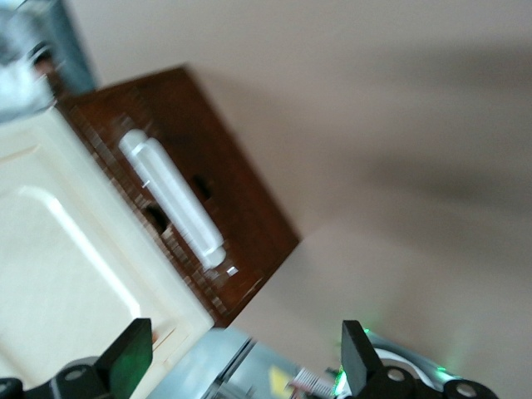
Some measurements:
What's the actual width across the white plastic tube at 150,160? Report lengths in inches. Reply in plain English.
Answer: Best guess: 1.7 in.
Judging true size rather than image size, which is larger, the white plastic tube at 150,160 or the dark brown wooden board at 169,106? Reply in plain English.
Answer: I think the dark brown wooden board.
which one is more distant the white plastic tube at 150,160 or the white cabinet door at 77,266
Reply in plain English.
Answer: Farther: the white plastic tube
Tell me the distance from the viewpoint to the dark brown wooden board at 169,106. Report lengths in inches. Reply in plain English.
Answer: Its depth is about 18.5 in.
